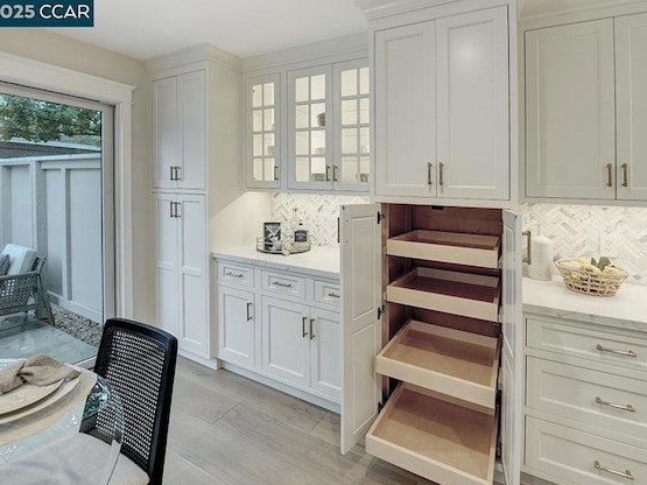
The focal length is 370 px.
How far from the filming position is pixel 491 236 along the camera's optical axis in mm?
2336

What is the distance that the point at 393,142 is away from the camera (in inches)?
83.7

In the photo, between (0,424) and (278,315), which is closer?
(0,424)

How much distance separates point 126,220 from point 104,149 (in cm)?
62

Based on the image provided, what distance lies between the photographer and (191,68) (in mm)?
3081

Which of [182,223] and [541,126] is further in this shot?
[182,223]

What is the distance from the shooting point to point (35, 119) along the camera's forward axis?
288cm

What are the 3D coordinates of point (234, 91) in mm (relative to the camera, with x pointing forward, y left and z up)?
(3228, 746, 1282)

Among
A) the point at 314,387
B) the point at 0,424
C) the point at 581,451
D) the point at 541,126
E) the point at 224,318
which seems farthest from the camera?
the point at 224,318

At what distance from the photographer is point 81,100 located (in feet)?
10.1

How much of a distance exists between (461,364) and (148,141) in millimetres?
3166

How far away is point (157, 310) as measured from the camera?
3.54 m

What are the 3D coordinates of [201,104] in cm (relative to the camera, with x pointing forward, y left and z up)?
(305, 97, 110)

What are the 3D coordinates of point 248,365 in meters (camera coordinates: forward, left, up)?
(2.97, 0.58, -0.97)

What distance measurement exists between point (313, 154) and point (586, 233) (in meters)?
1.91

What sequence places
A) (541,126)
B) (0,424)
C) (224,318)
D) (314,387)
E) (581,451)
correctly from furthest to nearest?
(224,318), (314,387), (541,126), (581,451), (0,424)

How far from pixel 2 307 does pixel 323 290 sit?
7.89 feet

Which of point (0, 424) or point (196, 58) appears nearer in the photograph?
point (0, 424)

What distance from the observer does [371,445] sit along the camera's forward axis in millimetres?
1918

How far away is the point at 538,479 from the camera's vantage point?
188cm

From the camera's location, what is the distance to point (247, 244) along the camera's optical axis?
3432 mm

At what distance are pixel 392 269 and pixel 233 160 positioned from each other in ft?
5.64

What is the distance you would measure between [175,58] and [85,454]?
293 cm
